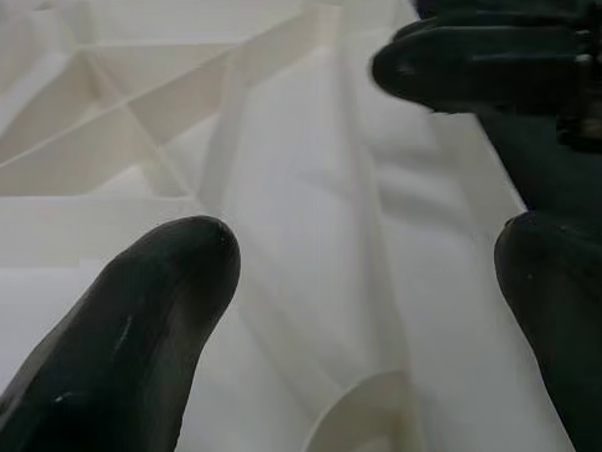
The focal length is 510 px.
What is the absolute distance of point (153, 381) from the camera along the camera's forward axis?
65 millimetres

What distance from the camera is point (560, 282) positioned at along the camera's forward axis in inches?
3.06

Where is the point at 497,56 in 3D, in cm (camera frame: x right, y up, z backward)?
(6.5, 5.6, -16.2)

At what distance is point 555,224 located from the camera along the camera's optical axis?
3.36 inches

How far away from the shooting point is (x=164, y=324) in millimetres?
68

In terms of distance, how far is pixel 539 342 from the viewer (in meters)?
0.087

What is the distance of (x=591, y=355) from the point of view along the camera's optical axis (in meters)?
0.071

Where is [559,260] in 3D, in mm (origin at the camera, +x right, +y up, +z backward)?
(41, -5, -78)

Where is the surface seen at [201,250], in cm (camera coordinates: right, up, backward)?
(-1.7, -0.4, -8.7)

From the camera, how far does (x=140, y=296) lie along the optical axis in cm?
6.8

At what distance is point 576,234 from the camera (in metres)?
0.079

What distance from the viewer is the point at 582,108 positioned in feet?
0.545

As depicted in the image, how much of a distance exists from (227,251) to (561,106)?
13.3 centimetres
